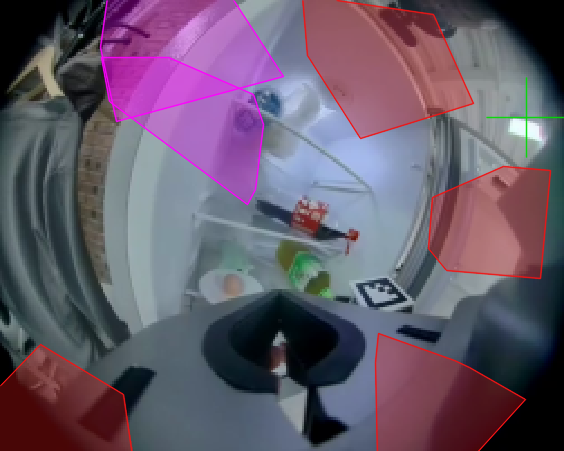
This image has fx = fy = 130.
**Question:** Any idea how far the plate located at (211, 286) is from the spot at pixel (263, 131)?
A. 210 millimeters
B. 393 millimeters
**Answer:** B

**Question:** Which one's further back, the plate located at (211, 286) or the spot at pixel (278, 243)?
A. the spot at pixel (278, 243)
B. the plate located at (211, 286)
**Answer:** A

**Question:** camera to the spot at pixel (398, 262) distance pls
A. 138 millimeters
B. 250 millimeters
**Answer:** B

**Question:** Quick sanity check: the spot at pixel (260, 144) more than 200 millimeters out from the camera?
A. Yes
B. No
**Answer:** A

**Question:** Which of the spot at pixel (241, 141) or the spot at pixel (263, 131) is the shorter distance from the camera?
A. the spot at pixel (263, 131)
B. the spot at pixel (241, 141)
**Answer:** A

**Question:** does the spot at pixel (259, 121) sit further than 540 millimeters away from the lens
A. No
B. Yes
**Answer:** A

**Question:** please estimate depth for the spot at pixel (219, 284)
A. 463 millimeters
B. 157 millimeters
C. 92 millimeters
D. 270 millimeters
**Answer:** D

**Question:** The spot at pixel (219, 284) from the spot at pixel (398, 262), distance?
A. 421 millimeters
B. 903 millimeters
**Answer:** A

